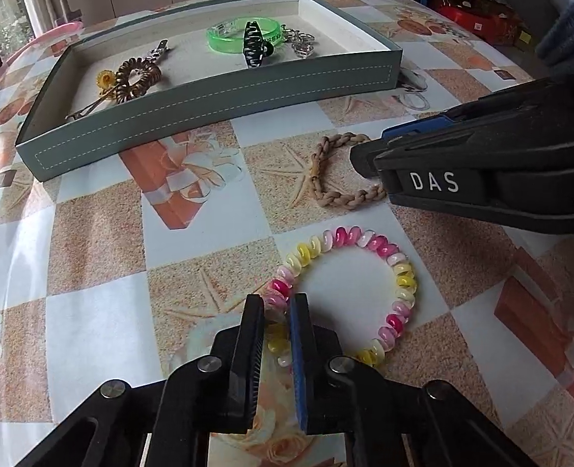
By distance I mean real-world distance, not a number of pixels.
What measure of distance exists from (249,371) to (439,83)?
280 mm

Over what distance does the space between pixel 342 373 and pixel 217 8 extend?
15.03 inches

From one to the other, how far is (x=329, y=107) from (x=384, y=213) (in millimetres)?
97

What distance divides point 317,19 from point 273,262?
0.298m

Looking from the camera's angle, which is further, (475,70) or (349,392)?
(475,70)

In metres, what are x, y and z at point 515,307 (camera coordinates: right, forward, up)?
(0.116, 0.126, -0.039)

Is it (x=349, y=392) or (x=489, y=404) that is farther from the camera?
(x=489, y=404)

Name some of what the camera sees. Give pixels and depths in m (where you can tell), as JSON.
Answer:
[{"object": "checkered counter", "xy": [96, 241], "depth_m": 0.149}, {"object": "pink-and-yellow spiral coil hair tie", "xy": [346, 292]}]

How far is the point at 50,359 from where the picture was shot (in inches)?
4.36

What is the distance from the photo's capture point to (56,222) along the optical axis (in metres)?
0.154

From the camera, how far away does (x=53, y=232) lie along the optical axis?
15.0 centimetres

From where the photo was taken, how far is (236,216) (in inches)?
6.19

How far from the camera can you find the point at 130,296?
0.132 metres

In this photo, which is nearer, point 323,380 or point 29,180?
point 323,380

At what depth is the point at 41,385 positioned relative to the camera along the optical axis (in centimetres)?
10.3

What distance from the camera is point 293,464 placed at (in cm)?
9.5

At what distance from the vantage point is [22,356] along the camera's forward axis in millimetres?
109

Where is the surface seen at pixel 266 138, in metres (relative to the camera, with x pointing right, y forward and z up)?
(-0.013, 0.191, 0.059)
